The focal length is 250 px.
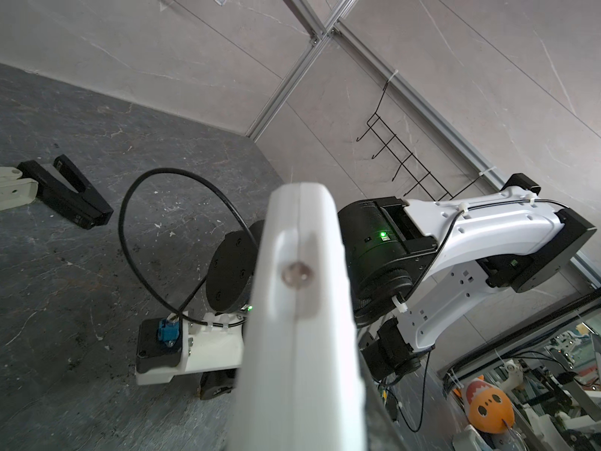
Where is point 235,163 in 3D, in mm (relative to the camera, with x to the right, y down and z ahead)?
(-189, -174, 756)

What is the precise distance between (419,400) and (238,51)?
97.8cm

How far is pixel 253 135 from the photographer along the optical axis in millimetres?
984

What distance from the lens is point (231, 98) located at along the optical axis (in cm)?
80.8

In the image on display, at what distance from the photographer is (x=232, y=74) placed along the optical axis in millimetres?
746

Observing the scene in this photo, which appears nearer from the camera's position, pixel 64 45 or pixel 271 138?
pixel 64 45

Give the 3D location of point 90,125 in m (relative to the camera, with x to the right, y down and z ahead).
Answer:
(-0.377, -0.169, 0.472)

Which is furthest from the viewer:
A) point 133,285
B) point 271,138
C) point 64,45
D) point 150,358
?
point 271,138

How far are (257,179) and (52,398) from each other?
61.1cm

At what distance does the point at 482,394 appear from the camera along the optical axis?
710mm

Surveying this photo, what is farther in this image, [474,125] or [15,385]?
[474,125]

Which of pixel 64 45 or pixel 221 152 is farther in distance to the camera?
pixel 221 152

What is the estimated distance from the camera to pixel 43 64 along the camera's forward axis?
1.573 ft

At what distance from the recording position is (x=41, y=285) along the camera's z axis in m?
0.29

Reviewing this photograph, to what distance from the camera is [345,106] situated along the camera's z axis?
0.83m

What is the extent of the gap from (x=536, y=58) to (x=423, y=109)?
28.0 cm

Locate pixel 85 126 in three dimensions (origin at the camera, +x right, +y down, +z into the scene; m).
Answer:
(-0.378, -0.164, 0.464)

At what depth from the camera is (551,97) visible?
0.58m

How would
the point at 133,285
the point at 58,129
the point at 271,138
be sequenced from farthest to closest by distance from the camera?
the point at 271,138
the point at 58,129
the point at 133,285

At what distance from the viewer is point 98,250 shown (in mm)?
352

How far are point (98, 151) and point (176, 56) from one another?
311 mm

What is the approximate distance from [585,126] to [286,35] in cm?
82.6

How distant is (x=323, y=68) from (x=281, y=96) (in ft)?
0.57
